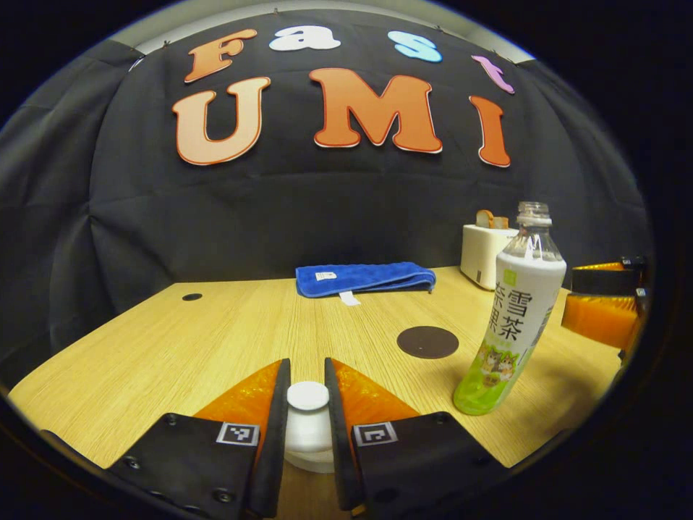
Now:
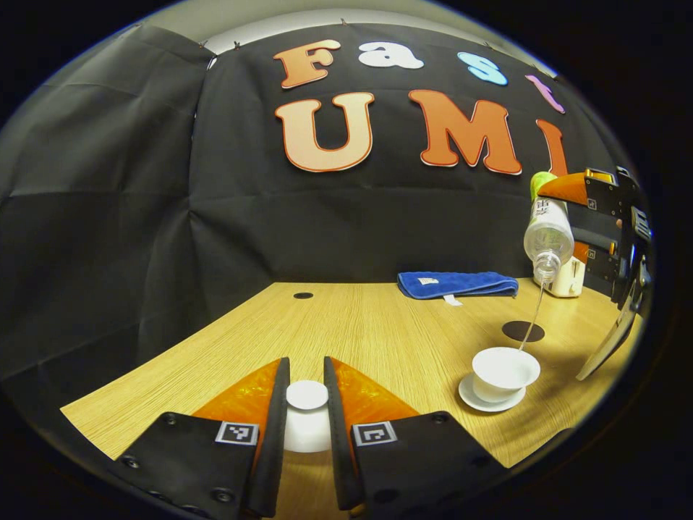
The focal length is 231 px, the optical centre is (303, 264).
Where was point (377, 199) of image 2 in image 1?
[265, 189]
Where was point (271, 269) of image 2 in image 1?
[169, 270]
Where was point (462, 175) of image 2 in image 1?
[366, 156]
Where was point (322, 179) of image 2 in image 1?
[212, 172]
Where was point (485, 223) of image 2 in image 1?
[396, 208]
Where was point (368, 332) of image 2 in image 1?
[231, 340]
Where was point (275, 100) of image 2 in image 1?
[176, 95]
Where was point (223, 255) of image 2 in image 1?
[122, 258]
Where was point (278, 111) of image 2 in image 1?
[175, 106]
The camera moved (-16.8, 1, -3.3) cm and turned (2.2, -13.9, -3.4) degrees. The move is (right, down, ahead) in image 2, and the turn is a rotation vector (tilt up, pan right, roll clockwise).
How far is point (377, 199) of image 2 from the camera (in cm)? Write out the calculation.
Match in image 1: (265, 189)
Lens distortion: too large to triangulate
Depth: about 65.3 cm
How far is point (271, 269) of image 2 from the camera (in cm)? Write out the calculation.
Match in image 1: (169, 270)
Lens distortion: too large to triangulate
Depth: about 80.2 cm
